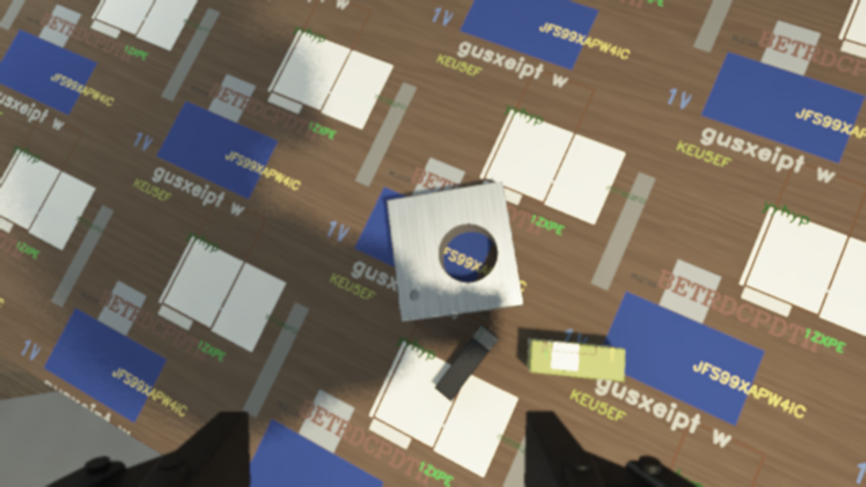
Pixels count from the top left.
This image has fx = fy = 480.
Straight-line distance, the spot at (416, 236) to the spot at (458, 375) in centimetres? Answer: about 9.6cm
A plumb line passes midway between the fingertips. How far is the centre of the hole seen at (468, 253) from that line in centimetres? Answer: about 8.0cm
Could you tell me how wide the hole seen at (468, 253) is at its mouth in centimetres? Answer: about 3.9cm
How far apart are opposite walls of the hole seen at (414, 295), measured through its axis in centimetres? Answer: about 0.7cm
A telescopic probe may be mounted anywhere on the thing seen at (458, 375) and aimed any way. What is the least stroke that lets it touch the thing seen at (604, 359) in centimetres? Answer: about 2.0cm
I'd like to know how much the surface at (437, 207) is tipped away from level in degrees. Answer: about 0 deg
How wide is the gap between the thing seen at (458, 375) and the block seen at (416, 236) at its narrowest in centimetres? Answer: about 0.9cm
